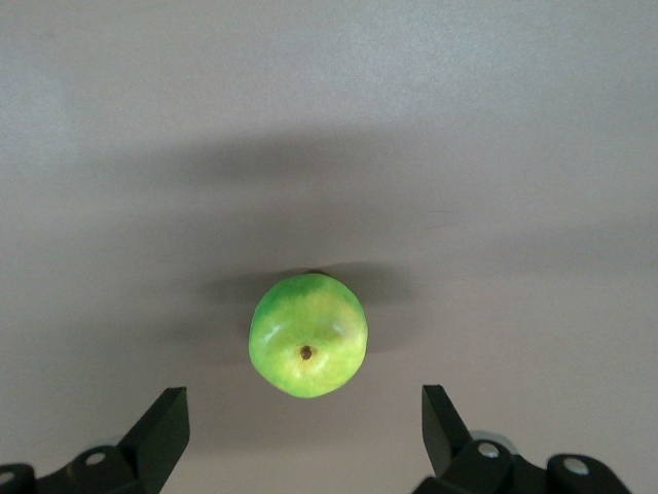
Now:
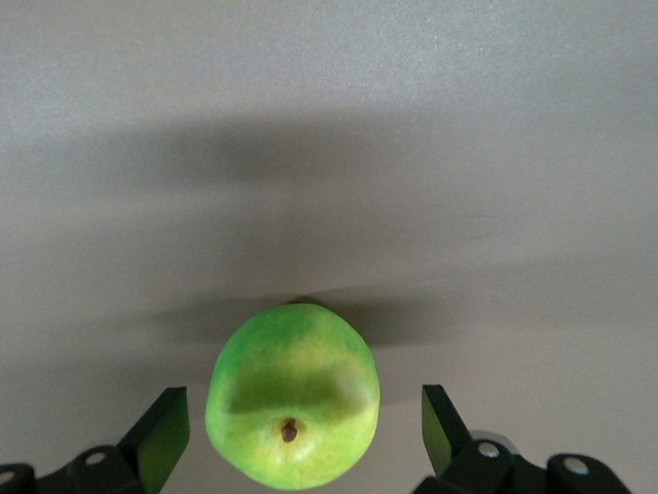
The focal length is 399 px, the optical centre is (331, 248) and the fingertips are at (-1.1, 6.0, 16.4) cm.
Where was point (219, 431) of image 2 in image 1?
[260, 352]
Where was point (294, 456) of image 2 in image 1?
[309, 370]
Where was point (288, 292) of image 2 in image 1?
[296, 266]
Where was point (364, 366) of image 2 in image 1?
[356, 312]
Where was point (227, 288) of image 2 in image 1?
[246, 265]
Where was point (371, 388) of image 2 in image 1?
[361, 325]
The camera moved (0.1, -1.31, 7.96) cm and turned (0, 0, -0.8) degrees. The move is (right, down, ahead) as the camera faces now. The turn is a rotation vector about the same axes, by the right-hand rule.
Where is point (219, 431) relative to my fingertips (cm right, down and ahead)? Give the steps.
Match in image 1: (260, 352)
Lens distortion: small
Without the rotation = (260, 352) rotated by (0, 0, 0.8) degrees = (259, 351)
Parallax in y = 351 - 431 = -80 px
Pixels from centre = 351 - 248 = 103 px
Depth = (focal length · move down - pixels from centre · move ahead) / parallax = (399 · (-1.31) - 103 · 7.96) / (-80) = (-522.69 - 819.88) / (-80) = -1342.57 / (-80) = 16.8 cm
Right of the camera = (x - centre x) · depth / focal length = (219 - 331) · 16.8 / 399 = -4.7 cm
Down from the camera = (y - centre y) · depth / focal length = (431 - 248) · 16.8 / 399 = 7.7 cm
Offset = (right, down, depth) - fingertips = (-4.7, 7.7, 16.8) - (-1.1, 6.0, 16.4) = (-3.6, 1.7, 0.4) cm
Between the fingers? maybe
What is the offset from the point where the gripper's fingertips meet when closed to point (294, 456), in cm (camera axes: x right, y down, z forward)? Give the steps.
Match in image 1: (309, 370)
Lens distortion: small
Without the rotation = (309, 370) rotated by (0, 0, 0.8) degrees = (307, 370)
Parallax in y = 370 - 456 = -86 px
Pixels from centre = 370 - 248 = 122 px
Depth = (focal length · move down - pixels from centre · move ahead) / parallax = (399 · (-1.31) - 122 · 7.96) / (-86) = (-522.69 - 971.12) / (-86) = -1493.81 / (-86) = 17.4 cm
Right of the camera = (x - centre x) · depth / focal length = (294 - 331) · 17.4 / 399 = -1.6 cm
Down from the camera = (y - centre y) · depth / focal length = (456 - 248) · 17.4 / 399 = 9.1 cm
Offset = (right, down, depth) - fingertips = (-1.6, 9.1, 17.4) - (-1.1, 6.0, 16.4) = (-0.5, 3.1, 1.0) cm
Between the fingers? no
